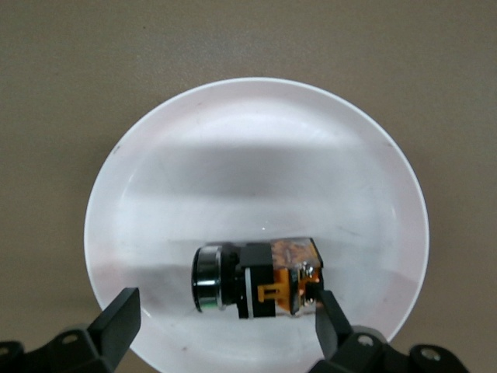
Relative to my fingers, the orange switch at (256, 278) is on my right.
